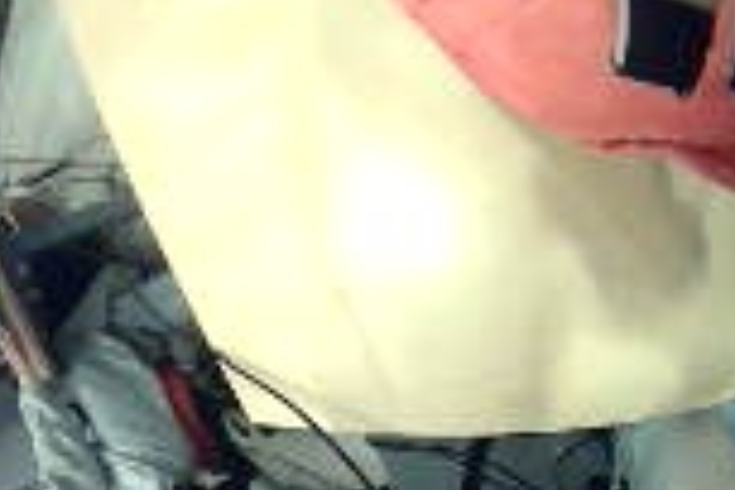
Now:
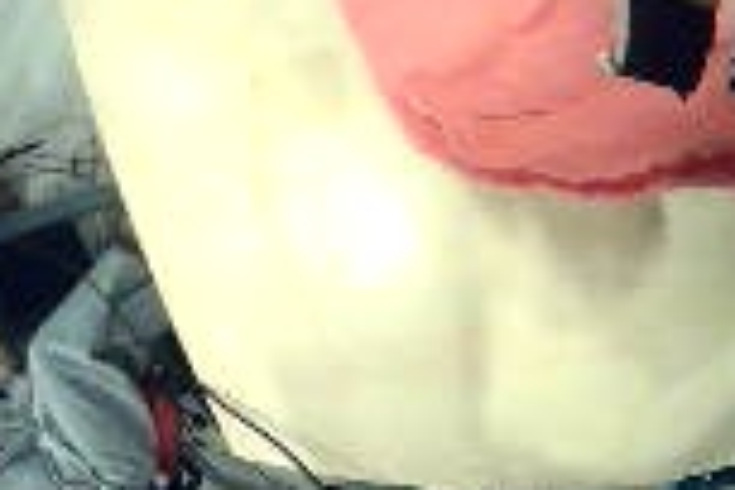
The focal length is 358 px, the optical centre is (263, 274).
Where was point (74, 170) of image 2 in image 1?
[108, 184]
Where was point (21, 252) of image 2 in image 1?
[66, 269]
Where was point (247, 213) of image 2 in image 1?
[225, 145]
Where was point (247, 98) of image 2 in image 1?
[210, 36]
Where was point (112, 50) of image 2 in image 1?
[102, 30]
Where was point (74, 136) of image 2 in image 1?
[107, 155]
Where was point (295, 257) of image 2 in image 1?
[273, 177]
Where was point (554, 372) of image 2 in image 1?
[571, 254]
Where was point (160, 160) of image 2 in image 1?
[149, 117]
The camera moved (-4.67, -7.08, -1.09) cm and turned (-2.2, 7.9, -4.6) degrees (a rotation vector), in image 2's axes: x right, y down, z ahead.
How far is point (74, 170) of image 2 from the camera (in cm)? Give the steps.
In image 1: (108, 184)
Lens distortion: too large to triangulate
Depth by eye ~ 165.0 cm
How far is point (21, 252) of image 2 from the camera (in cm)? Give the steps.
In image 1: (66, 269)
Lens distortion: too large to triangulate
Depth by eye ~ 166.3 cm
